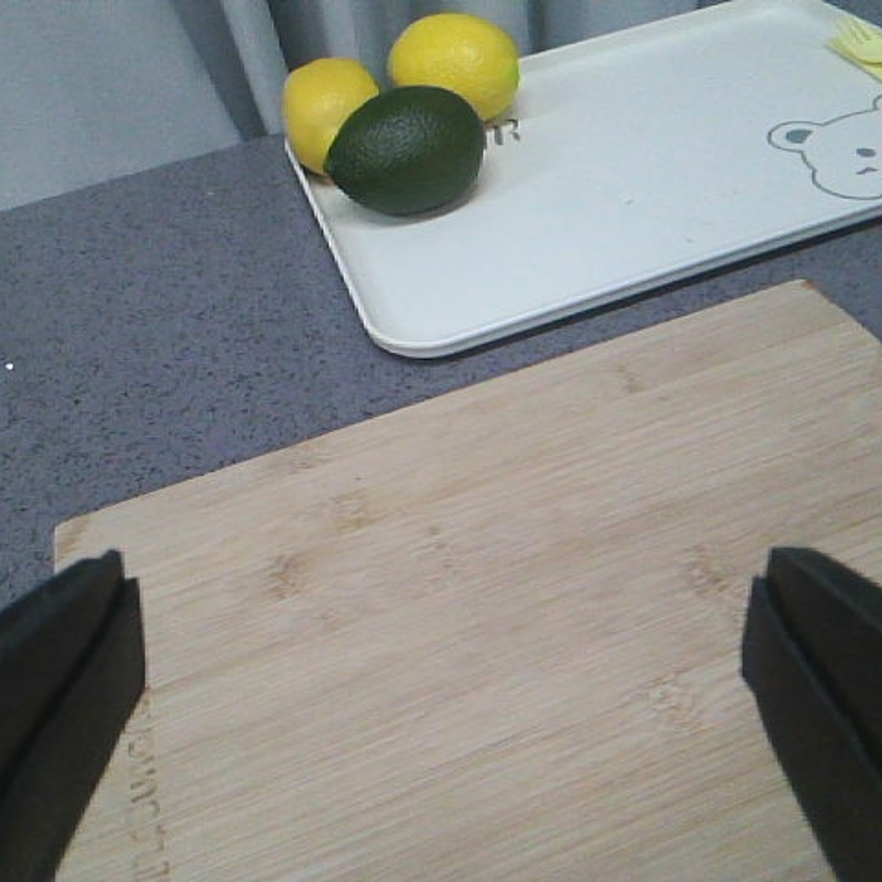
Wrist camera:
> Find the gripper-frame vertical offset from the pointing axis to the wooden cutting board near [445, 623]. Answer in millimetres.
98 mm down
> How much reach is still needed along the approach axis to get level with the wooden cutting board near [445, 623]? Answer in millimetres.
152 mm
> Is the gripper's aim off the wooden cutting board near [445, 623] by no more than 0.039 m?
no
